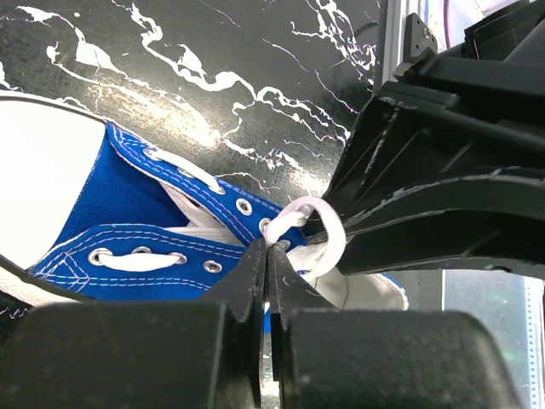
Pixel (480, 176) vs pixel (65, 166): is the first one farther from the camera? no
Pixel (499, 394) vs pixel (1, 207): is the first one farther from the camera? no
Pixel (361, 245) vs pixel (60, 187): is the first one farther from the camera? yes
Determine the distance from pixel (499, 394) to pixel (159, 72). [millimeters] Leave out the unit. 227
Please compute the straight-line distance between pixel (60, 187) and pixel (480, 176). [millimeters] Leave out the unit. 151
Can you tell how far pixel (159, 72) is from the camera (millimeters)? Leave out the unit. 209
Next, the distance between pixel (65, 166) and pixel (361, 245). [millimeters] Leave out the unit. 144
